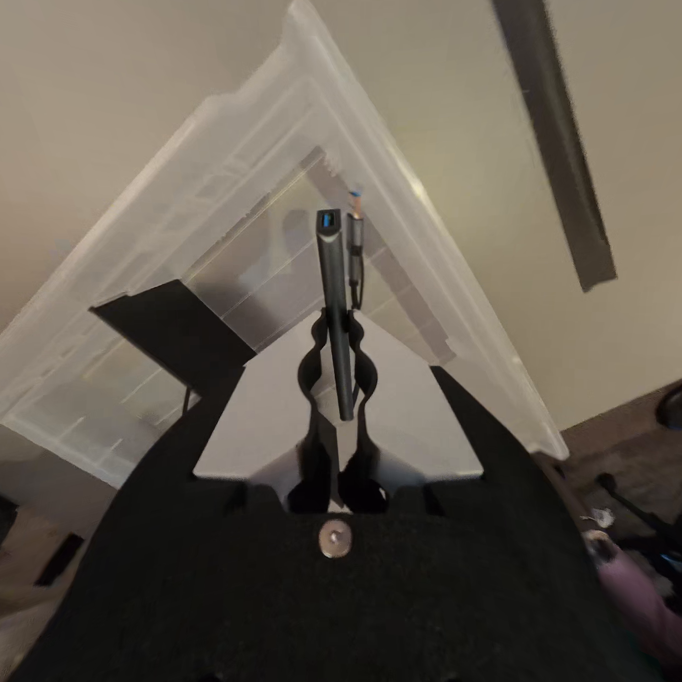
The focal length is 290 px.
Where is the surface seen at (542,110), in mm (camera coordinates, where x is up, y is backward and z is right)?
(135, -168, 118)

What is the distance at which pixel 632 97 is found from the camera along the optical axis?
0.544 feet

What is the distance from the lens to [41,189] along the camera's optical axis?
17.9 centimetres

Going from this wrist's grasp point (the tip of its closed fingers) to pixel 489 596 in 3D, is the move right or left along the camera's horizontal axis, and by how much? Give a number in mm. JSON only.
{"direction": "right", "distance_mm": 23}

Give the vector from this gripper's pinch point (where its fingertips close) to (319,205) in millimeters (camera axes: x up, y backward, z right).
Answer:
(74, -35, -13)

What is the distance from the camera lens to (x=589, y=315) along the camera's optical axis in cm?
22.7

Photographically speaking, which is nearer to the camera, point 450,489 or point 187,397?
point 450,489

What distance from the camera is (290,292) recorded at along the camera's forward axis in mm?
212

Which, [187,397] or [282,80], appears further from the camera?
[187,397]

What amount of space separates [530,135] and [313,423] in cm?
21.4

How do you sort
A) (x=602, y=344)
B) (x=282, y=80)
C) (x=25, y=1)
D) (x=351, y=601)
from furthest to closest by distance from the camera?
(x=602, y=344) → (x=25, y=1) → (x=282, y=80) → (x=351, y=601)

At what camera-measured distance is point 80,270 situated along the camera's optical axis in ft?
0.346

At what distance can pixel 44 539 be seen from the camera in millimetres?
380

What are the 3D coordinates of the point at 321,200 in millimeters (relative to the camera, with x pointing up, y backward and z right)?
(92, -186, -13)

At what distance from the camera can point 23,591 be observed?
312 millimetres

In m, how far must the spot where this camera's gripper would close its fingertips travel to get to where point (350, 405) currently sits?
0.060

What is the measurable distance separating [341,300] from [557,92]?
7.02 inches

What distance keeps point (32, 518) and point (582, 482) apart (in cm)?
185.9

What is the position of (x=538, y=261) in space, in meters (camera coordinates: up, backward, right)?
(0.057, -0.208, 0.143)

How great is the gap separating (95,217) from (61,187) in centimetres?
2.2

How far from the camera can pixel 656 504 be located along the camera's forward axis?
142.8 cm

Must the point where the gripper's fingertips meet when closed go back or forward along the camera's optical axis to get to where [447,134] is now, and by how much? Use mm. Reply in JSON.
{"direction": "forward", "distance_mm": 20}

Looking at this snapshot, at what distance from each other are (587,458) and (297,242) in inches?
65.52

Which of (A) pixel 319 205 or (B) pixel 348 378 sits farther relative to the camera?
(A) pixel 319 205

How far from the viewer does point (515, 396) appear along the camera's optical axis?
0.490ft

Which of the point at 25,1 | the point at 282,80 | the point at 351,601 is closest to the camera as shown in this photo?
the point at 351,601

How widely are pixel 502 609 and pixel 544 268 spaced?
0.229m
